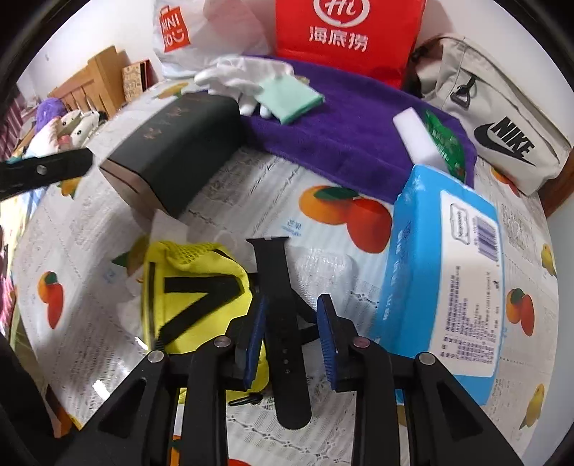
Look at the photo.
Query: Which is nearer to us in this shot, the point at (300, 184) or the point at (264, 272)?
A. the point at (300, 184)
B. the point at (264, 272)
Result: B
Query: What distance separates the point at (378, 241) from the camera?
A. 349 mm
B. 173 mm
C. 703 mm
D. 86 mm
Result: B
Query: I need to know which of the point at (401, 212) and the point at (439, 233) is farther from the camera.
A. the point at (439, 233)
B. the point at (401, 212)
Result: B
Query: Using depth, how far is the point at (479, 264) from the point at (259, 272)?
A. 303 mm
B. 617 mm
C. 73 mm
D. 149 mm
Result: D
Query: Find the depth of the point at (479, 264).
A. 101 mm
B. 54 mm
Result: A
